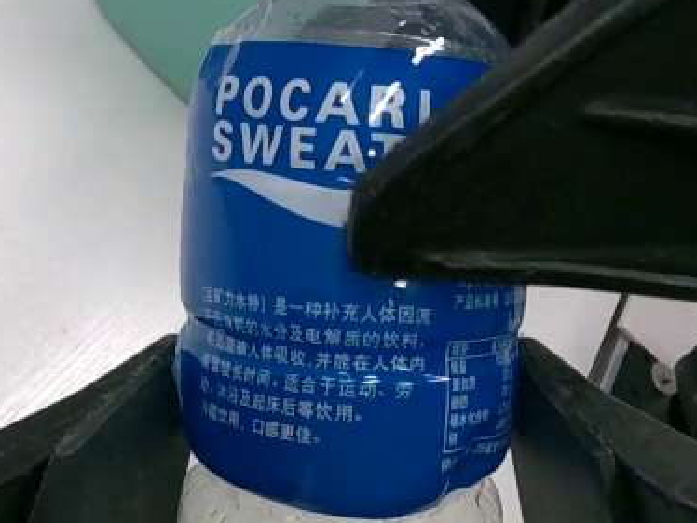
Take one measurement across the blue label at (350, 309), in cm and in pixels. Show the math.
Actual size ≈ 7.1 cm
Edges: (343, 514), (361, 47)
Size in pixels = √((361 − 343)² + (514 − 47)²) = 467 px
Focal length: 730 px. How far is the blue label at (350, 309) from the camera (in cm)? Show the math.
Distance from the camera = focal length × actual size ÷ size in pixels = 730 × 7.1 ÷ 467 = 11.1 cm
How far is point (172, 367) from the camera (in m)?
0.129
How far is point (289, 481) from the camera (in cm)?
11.3
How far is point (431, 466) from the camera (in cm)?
11.3
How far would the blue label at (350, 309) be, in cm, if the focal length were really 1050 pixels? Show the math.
Distance from the camera = focal length × actual size ÷ size in pixels = 1050 × 7.1 ÷ 467 = 16.0 cm
